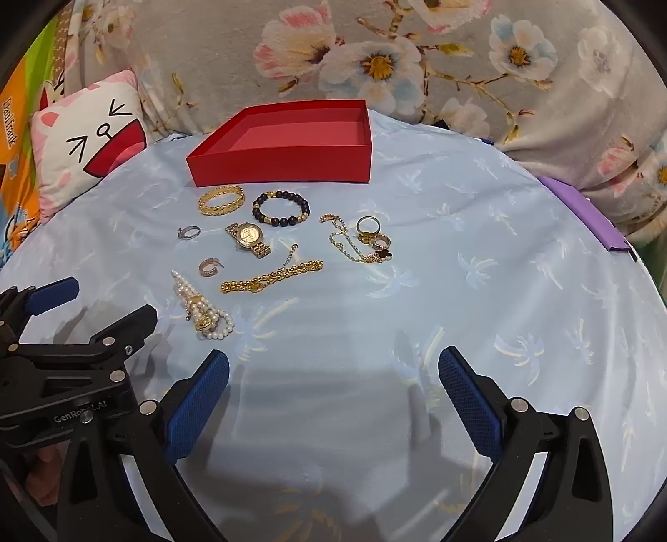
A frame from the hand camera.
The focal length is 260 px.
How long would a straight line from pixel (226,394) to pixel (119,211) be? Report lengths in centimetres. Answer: I get 34.3 centimetres.
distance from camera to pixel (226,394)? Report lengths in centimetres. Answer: 12.5 centimetres or so.
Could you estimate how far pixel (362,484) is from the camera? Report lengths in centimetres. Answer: Estimated at 9.4 centimetres.
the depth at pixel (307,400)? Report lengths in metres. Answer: 0.125 metres.
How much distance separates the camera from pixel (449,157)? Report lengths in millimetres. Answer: Somewhere near 356 millimetres.
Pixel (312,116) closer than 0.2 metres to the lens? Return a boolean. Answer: False
